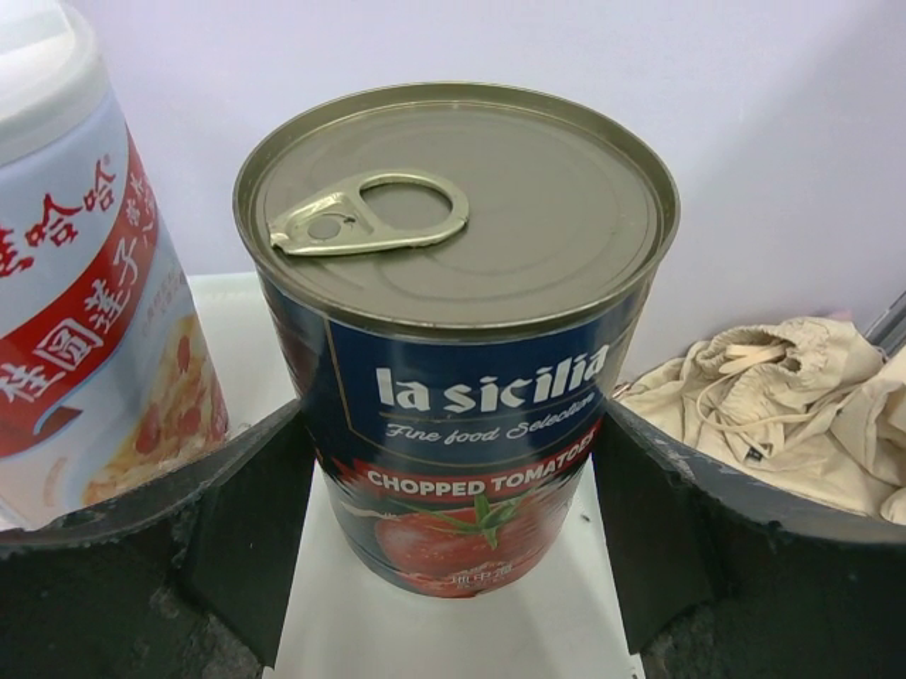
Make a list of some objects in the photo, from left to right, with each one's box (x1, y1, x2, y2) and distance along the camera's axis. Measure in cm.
white red food can: [0, 1, 226, 529], 11.6 cm
beige cloth bag: [619, 318, 906, 525], 54.3 cm

